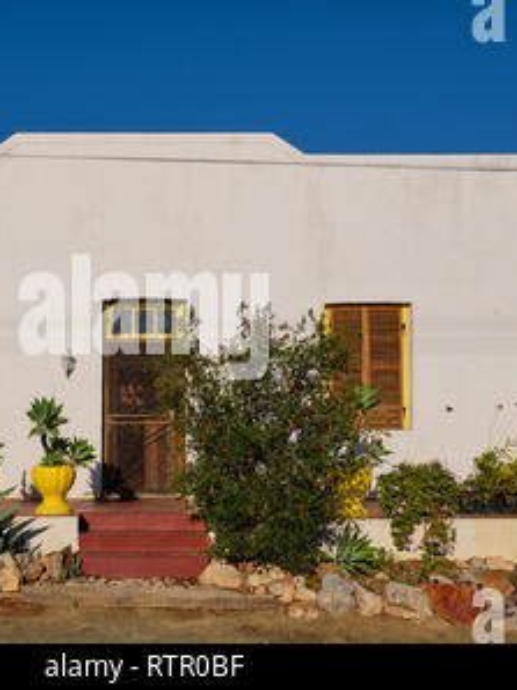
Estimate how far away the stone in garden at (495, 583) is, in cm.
683.6
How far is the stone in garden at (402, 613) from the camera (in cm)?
641.6
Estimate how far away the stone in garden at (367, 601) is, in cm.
644.5
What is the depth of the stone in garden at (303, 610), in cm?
637.5
